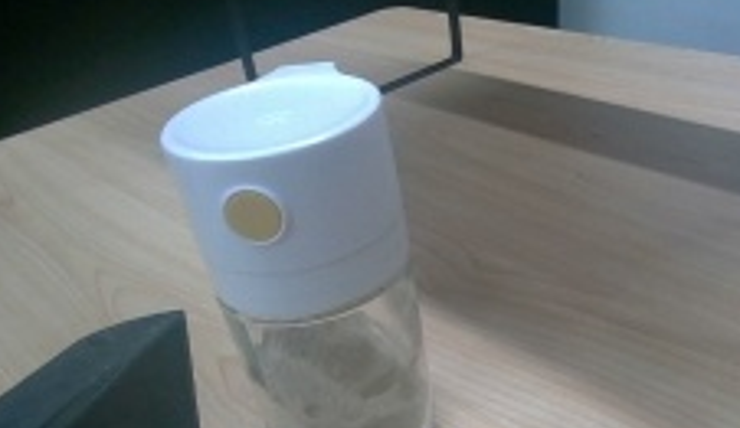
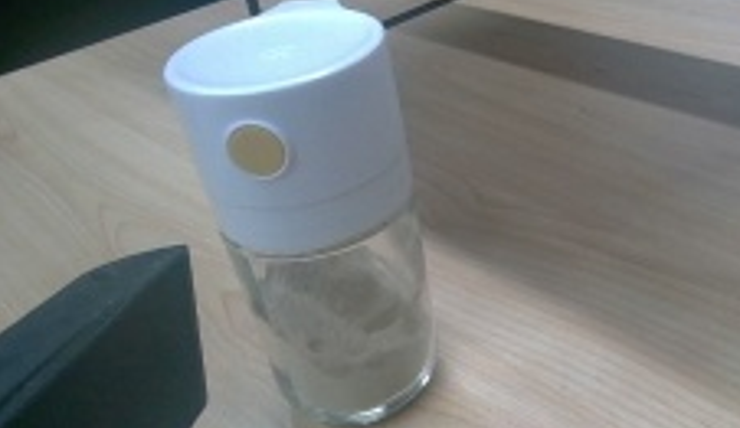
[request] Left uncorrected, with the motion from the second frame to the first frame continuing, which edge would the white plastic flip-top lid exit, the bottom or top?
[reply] Bottom.
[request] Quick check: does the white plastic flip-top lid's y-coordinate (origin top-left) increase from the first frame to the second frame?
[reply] No.
